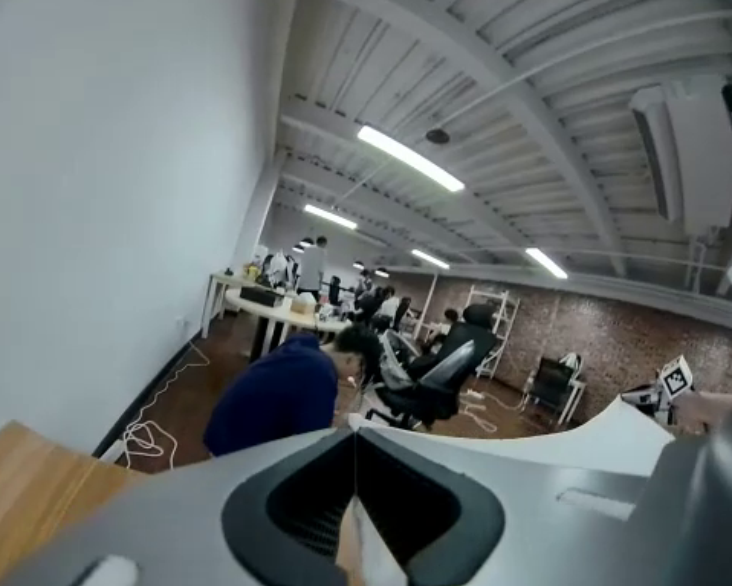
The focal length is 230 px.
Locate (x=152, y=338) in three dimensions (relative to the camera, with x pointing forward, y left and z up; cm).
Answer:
(107.1, 132.1, -25.5)

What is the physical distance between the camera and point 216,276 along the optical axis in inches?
86.66

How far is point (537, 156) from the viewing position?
204.5cm

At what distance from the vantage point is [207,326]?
2.25m

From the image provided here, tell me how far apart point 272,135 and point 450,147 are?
2138 mm

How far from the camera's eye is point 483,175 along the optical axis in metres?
2.80

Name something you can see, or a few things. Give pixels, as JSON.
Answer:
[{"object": "cloth", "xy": [627, 442]}]

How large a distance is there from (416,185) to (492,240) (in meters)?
2.30

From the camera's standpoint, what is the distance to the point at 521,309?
187.89 inches

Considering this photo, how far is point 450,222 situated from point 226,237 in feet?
13.78

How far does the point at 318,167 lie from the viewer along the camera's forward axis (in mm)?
3917

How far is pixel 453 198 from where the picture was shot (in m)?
3.23

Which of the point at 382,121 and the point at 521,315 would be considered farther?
the point at 521,315

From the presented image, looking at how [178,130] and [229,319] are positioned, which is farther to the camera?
[229,319]

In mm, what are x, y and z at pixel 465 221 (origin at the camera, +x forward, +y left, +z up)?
(4376, -1968, 1445)

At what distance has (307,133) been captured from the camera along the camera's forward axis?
296.6 centimetres

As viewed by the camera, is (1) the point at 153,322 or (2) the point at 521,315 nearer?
(1) the point at 153,322

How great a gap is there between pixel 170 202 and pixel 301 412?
1.26 meters
